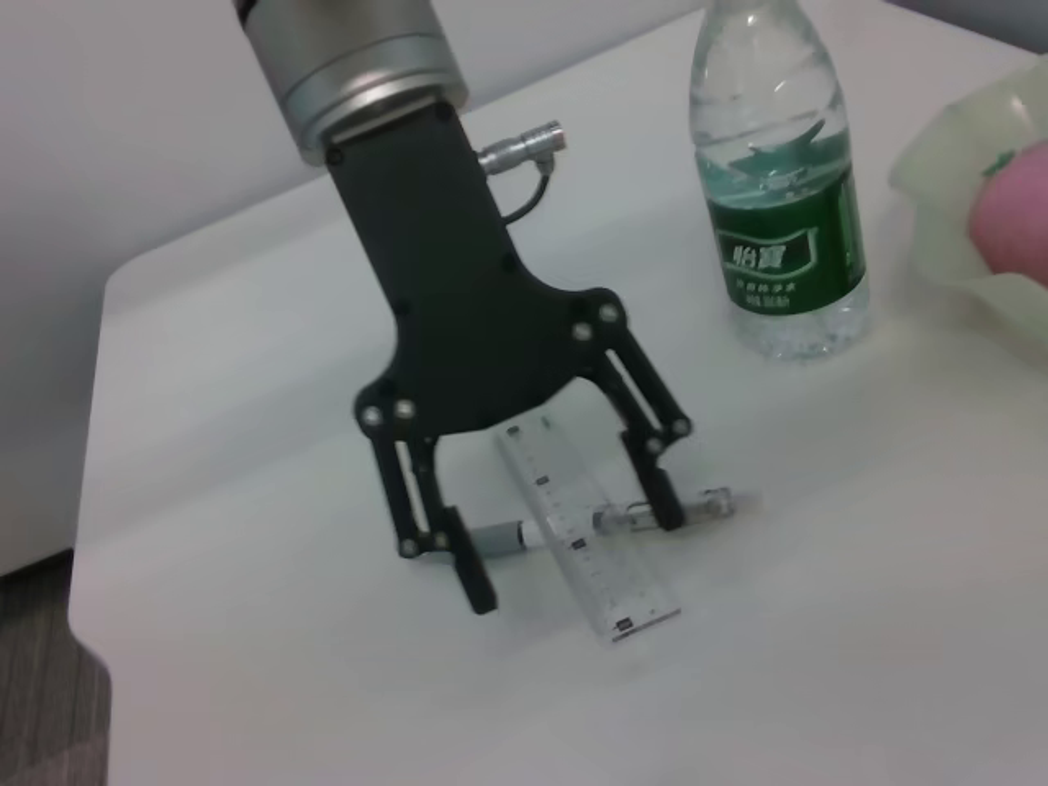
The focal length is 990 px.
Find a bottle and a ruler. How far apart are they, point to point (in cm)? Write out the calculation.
Bottle: at (780, 203), depth ≈ 38.3 cm
Ruler: at (588, 554), depth ≈ 38.7 cm
Gap across the image ≈ 15.4 cm
Depth gap = 38.7 - 38.3 = 0.4 cm
Total distance = √(gap across the image² + depth gap²) = √(15.4² + 0.4²) = 15.4 cm
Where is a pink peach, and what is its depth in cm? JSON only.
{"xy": [1017, 221], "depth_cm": 39.6}
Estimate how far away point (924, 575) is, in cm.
33.5
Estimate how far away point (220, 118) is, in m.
0.750
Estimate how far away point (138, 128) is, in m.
0.731
